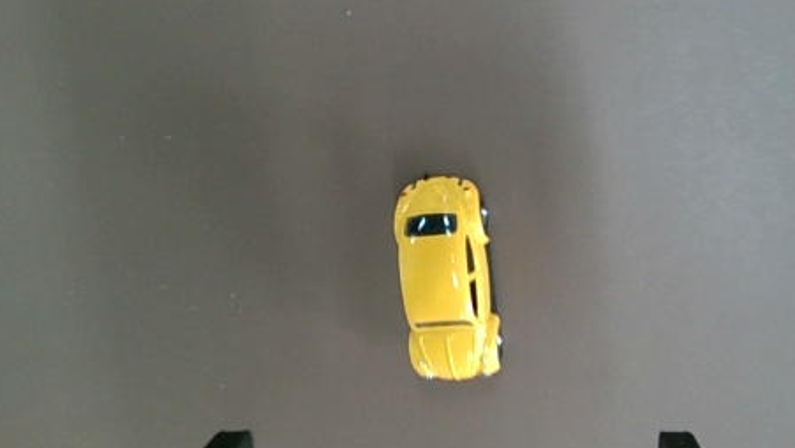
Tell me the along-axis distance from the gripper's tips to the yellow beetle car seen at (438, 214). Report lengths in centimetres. 17 centimetres.
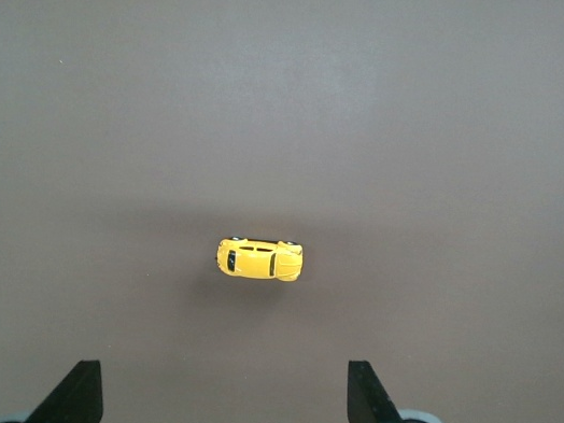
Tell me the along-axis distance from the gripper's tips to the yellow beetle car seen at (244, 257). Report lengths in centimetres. 33 centimetres.
